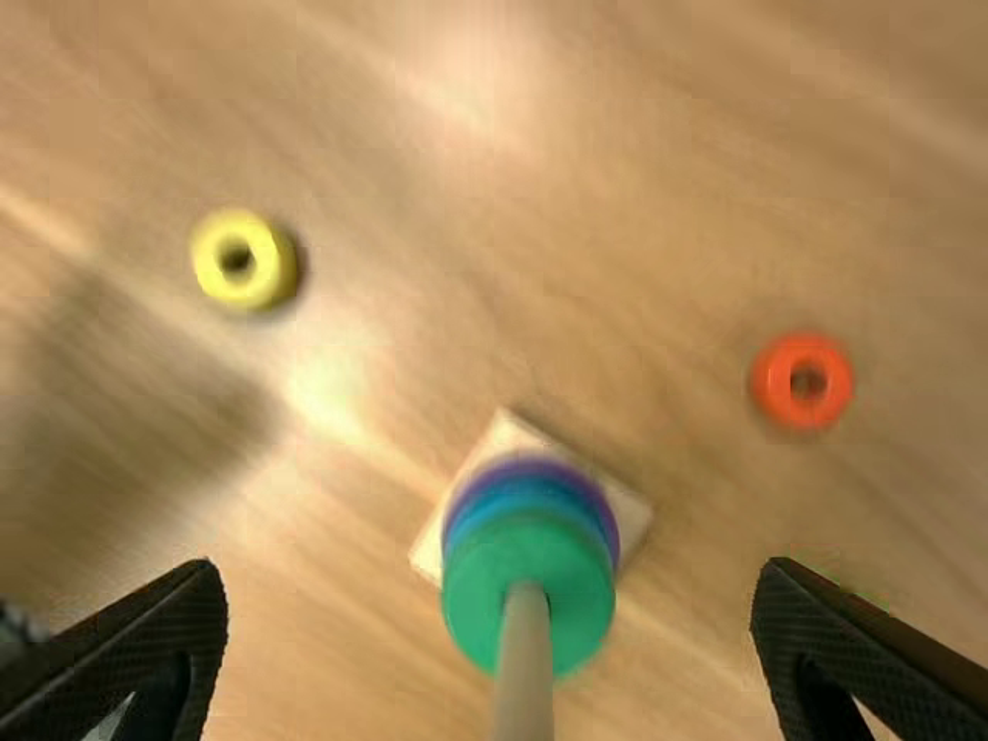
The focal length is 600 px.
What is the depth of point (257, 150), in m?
0.302
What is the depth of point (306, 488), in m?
0.301
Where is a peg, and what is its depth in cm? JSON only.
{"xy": [525, 663], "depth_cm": 15.1}
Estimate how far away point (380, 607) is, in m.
0.299
